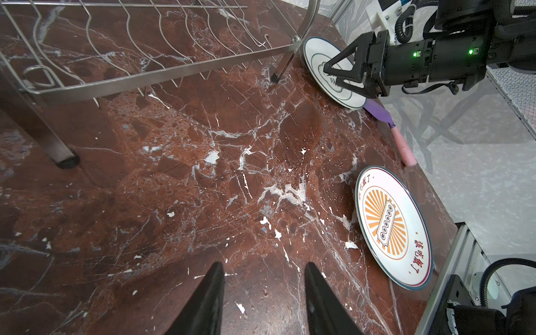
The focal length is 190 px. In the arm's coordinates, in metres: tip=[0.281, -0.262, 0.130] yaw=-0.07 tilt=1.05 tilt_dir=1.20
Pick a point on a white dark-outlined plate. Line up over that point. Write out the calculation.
White dark-outlined plate: pixel (391, 222)
Where the gripper would land: (208, 277)
Offset right in the picture ~ 0.328 m
Offset up in the picture ~ 0.084 m
Picture right, in the arm's axes = (cos(yaw), sin(yaw)) = (cos(-0.07), sin(-0.07)) = (0.998, -0.070)
Picture up, in the arm's axes = (-sin(yaw), cos(yaw)) = (0.070, 0.998)
Move = offset right * picture right + offset up * picture up = 0.328 * (0.998, -0.070) + 0.084 * (0.070, 0.998) = (0.333, 0.061) m
New position = tip + move = (0.281, -0.262) + (0.333, 0.061) = (0.614, -0.201) m
Distance to move = sqrt(0.333**2 + 0.061**2) = 0.339 m
Lined up before moving (within 0.02 m)? 0.339 >= 0.02, so no
